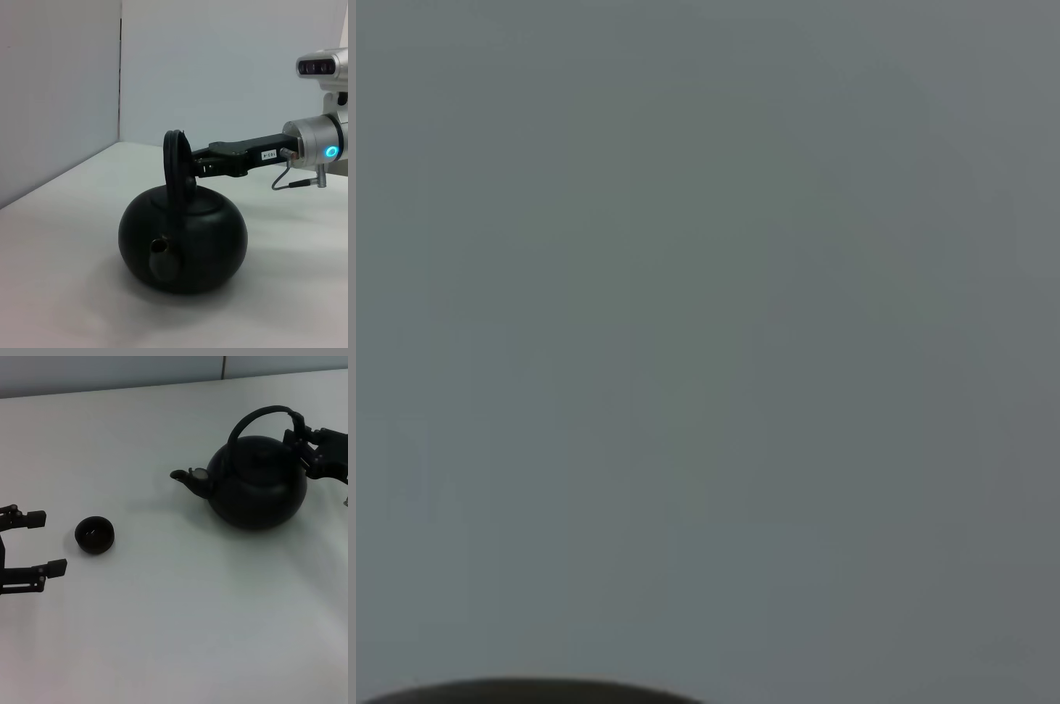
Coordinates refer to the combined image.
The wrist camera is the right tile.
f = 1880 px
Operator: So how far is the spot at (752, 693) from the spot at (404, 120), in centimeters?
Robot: 17.6
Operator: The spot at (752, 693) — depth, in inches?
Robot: 19.6
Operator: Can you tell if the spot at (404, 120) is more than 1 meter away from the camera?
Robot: No.
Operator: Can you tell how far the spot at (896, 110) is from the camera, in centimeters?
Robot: 43.4
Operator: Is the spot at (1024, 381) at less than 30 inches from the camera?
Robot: Yes.
